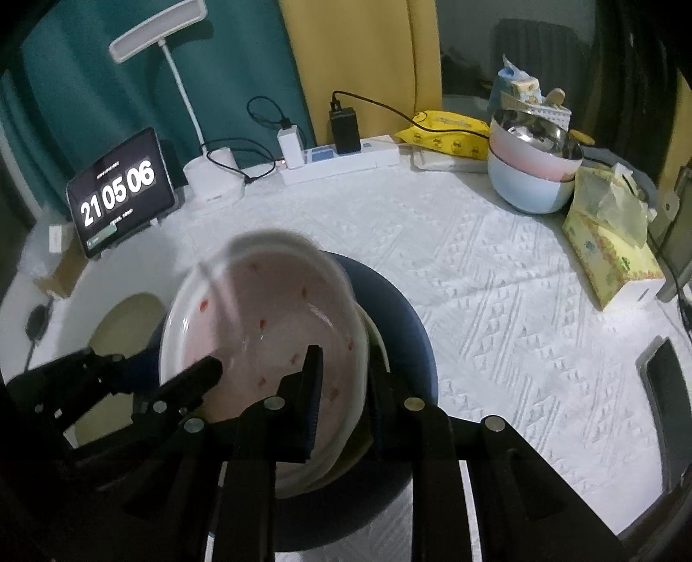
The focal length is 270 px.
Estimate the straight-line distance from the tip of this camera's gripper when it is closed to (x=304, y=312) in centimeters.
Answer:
3.5

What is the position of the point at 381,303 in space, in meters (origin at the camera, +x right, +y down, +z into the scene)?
(0.019, 0.010, 0.130)

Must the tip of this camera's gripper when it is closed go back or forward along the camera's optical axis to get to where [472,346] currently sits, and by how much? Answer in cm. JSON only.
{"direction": "forward", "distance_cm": 5.8}

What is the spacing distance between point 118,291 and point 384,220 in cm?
39.9

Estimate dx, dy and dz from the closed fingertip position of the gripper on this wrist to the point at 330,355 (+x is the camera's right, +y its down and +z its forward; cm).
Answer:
(-0.7, 0.1, 0.5)

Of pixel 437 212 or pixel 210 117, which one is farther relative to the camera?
pixel 210 117

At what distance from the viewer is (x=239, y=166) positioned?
43.7 cm

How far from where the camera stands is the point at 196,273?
0.436ft

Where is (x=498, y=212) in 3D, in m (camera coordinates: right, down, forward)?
(0.187, -0.085, 0.275)

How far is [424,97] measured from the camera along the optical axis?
0.338 m

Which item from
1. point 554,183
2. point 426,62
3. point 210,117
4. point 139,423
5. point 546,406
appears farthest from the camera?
point 210,117

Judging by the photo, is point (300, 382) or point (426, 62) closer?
point (300, 382)

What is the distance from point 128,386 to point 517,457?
0.174 meters

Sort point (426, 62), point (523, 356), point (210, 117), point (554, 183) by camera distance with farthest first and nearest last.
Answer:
point (210, 117), point (426, 62), point (554, 183), point (523, 356)

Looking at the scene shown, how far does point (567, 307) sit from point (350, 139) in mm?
352

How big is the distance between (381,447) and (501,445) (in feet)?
0.118

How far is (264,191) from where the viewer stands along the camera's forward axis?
390 mm

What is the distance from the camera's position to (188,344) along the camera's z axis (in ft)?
0.423

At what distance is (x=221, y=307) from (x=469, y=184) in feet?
1.102

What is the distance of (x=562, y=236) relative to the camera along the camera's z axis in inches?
9.16

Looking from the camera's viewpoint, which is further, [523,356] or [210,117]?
[210,117]

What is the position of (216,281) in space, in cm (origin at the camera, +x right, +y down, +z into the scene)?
(-7.2, -0.1, 14.1)

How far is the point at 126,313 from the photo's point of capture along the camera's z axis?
0.747ft

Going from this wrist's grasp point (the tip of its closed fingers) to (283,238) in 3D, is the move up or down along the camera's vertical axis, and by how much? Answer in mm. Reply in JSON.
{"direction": "up", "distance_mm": 59}

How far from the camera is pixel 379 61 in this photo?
0.288 m

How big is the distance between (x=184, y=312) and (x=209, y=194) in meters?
0.340

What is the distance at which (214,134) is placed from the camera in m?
0.370
